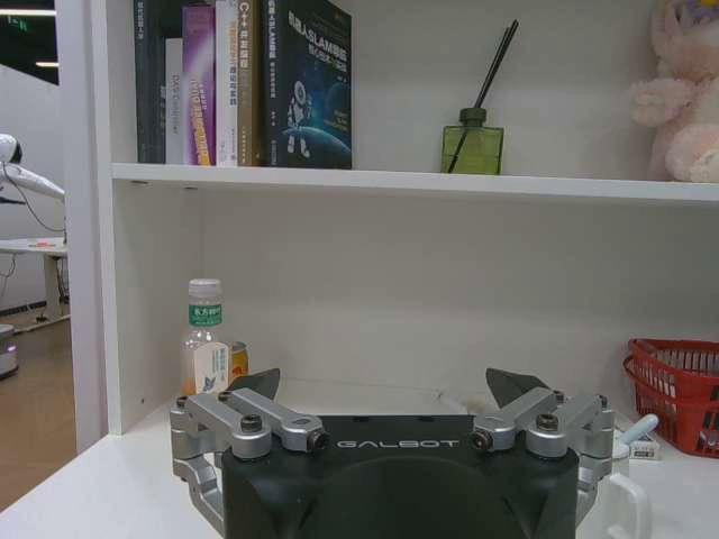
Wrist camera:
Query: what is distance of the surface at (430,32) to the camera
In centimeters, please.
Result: 69
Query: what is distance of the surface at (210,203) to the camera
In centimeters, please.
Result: 76
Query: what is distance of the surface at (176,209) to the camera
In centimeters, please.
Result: 68
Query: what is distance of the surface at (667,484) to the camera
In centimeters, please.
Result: 51
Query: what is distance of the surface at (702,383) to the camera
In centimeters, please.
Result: 55
